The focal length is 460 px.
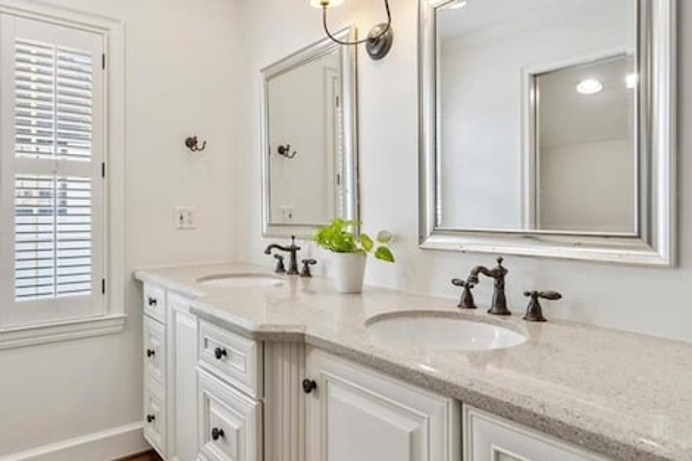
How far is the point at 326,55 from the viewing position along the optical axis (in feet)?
6.48

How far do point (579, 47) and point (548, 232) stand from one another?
1.59ft

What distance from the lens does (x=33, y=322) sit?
6.31 ft

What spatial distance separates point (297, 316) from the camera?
1284mm

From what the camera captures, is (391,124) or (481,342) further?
(391,124)

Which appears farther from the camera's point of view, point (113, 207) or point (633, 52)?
point (113, 207)

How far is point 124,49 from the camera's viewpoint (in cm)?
214

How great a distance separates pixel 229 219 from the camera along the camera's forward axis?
258 centimetres

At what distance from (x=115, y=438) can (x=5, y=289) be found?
2.83 ft

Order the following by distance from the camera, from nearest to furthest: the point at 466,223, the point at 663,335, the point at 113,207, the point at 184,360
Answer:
the point at 663,335
the point at 466,223
the point at 184,360
the point at 113,207

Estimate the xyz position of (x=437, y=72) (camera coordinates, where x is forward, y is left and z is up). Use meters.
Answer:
(1.54, -0.29, 0.52)

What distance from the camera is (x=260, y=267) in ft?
7.66

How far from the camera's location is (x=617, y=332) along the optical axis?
1155 mm

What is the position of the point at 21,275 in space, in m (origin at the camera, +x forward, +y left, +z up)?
(1.88, 1.40, -0.19)

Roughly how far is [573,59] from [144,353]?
2.12m

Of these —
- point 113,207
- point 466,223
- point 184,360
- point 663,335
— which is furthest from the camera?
point 113,207

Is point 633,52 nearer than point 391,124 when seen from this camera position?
Yes

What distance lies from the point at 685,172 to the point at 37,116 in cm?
228

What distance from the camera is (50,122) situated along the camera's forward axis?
1.95m

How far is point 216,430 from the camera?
142 cm

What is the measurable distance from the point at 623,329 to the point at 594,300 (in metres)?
0.09

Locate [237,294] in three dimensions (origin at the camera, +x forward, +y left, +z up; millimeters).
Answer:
(1595, 383, -222)

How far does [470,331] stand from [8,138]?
6.44ft
